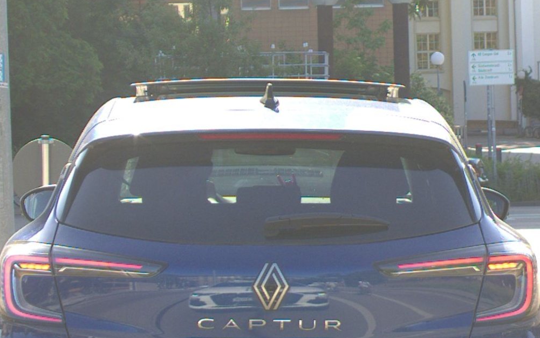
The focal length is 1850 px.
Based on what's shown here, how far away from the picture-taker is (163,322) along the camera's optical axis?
5028mm

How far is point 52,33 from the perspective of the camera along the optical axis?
174ft

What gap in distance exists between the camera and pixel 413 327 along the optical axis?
16.5 ft

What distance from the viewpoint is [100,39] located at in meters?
55.5

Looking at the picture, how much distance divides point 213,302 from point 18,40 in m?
57.5

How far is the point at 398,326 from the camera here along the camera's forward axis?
5.01 m

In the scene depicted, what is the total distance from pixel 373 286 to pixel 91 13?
58883mm

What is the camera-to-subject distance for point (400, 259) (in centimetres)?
507

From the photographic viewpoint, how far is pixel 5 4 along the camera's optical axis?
174ft

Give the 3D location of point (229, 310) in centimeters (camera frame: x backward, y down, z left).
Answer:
(-500, 38, 11)

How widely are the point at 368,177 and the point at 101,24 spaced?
56872 millimetres

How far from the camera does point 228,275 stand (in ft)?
16.4

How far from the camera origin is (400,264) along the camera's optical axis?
16.6ft

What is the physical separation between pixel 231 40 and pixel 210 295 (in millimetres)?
37035

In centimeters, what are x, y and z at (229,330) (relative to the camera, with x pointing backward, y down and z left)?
(-503, 43, 11)

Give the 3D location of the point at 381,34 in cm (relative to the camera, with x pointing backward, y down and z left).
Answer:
(-6936, -503, -420)
